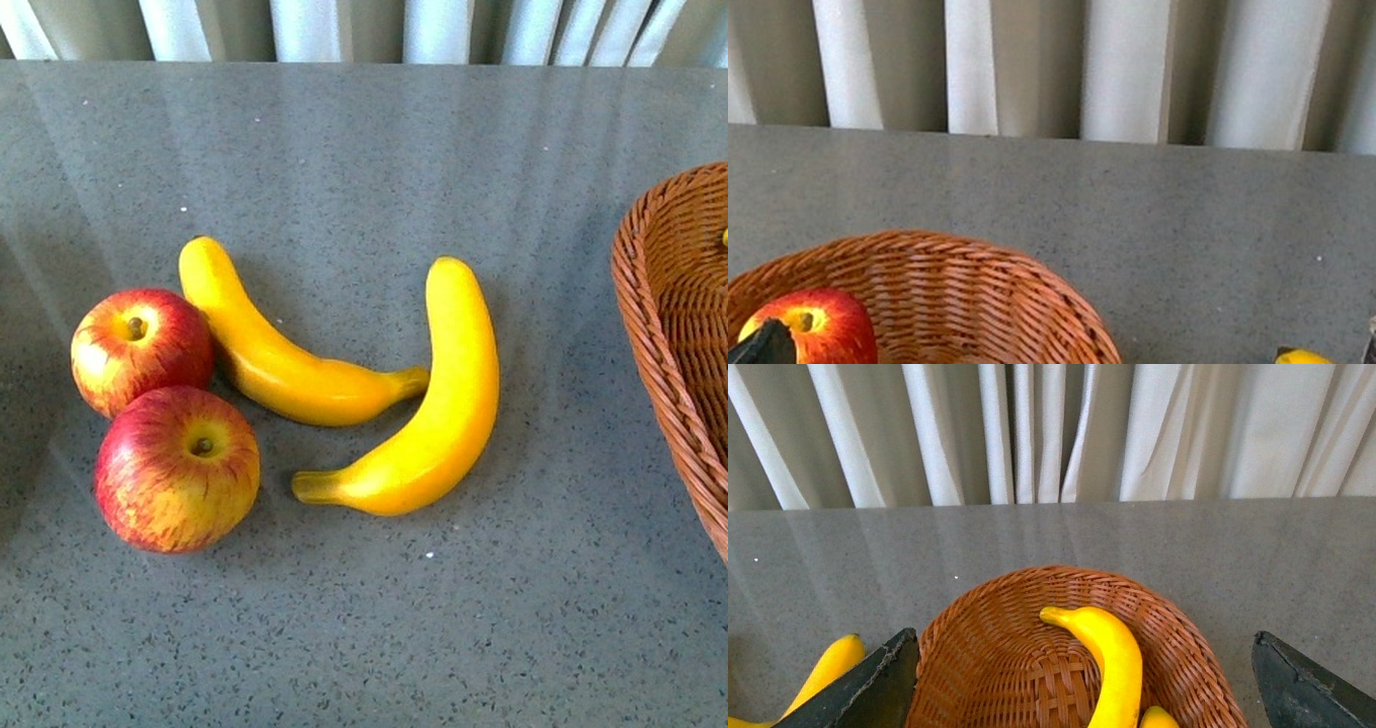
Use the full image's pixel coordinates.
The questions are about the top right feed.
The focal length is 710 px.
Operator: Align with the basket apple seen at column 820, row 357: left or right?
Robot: left
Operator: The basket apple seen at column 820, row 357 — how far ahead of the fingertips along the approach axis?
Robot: approximately 6.9 in
